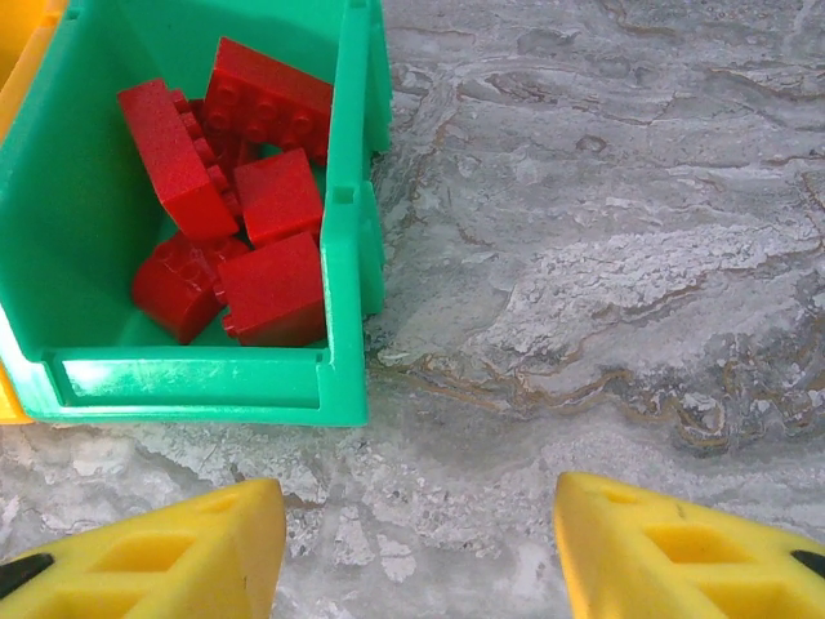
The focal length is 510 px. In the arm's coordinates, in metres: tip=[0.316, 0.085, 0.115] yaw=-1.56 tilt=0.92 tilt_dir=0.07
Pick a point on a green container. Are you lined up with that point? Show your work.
Green container: at (87, 360)
Where the gripper would land if it went straight down: (443, 534)
Gap right in the image ≈ -0.113 m
Gap up in the image ≈ 0.052 m
Image right, in the arm's axes = (cos(yaw), sin(yaw)) = (cos(-1.56), sin(-1.56)) = (0.011, -1.000)
Image up, in the arm's axes = (-sin(yaw), cos(yaw)) = (1.000, 0.011)
Move = gap right × image right + gap up × image up = -0.113 × (0.011, -1.000) + 0.052 × (1.000, 0.011) = (0.051, 0.114) m
Target = tip + move = (0.316, 0.085) + (0.051, 0.114) = (0.367, 0.199) m
Distance to move = √(0.051² + 0.114²) = 0.125 m
Lined up (within 0.02 m)? 0.125 ≥ 0.02, so no
